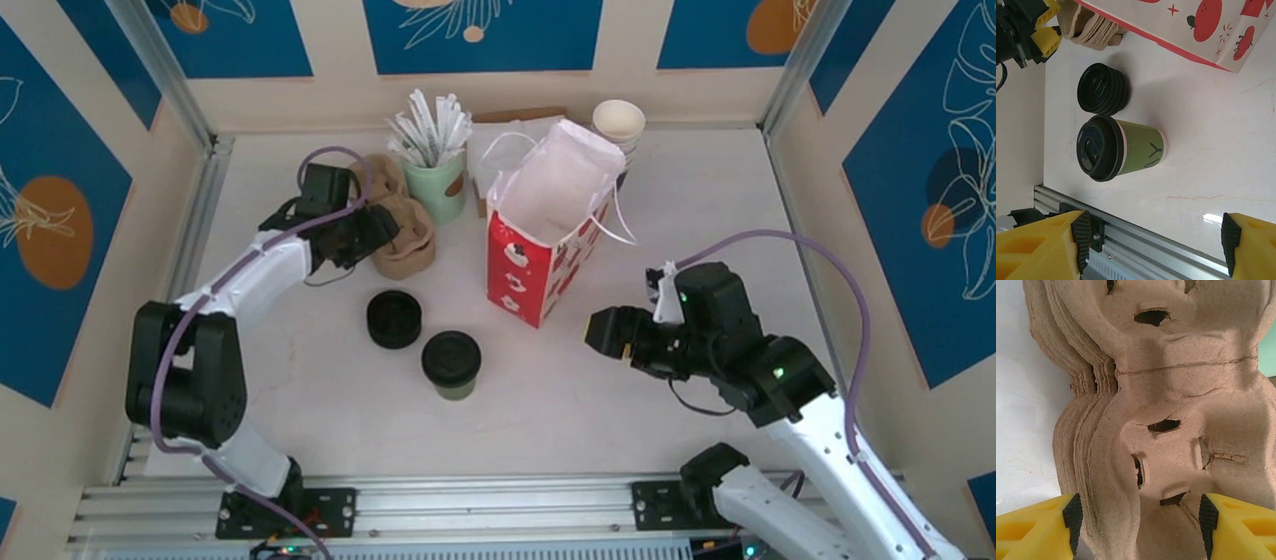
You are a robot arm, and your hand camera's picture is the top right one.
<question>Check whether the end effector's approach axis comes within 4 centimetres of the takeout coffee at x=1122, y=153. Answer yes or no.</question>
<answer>No</answer>
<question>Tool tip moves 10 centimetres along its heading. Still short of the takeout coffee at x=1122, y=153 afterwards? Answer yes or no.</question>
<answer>Yes</answer>
